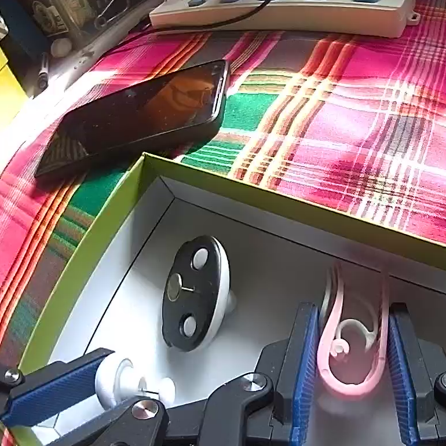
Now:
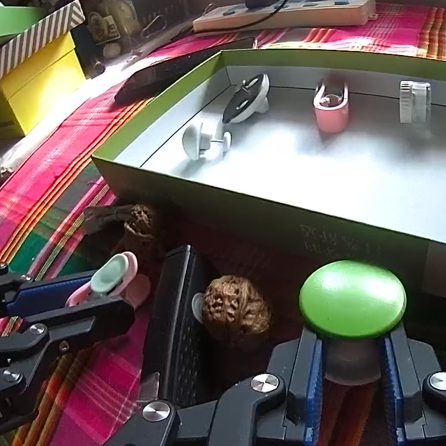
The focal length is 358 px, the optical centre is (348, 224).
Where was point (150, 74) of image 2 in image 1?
[79, 133]
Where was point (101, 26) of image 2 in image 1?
[47, 17]
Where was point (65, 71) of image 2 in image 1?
out of view
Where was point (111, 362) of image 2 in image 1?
out of view
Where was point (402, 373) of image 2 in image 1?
on the gripper
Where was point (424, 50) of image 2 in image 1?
out of view
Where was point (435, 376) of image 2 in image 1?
on the gripper
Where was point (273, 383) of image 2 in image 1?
on the gripper
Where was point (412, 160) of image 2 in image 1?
out of view
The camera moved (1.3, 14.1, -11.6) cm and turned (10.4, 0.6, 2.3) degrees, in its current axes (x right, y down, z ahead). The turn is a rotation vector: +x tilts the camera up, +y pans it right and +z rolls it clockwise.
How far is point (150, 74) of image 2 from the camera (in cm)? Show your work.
Same point in image 1: (79, 133)
Lens distortion: too large to triangulate
Depth by eye: about 32.5 cm
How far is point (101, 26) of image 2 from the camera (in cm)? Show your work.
Same point in image 1: (47, 17)
Lens distortion: too large to triangulate
Depth by eye: about 44.3 cm
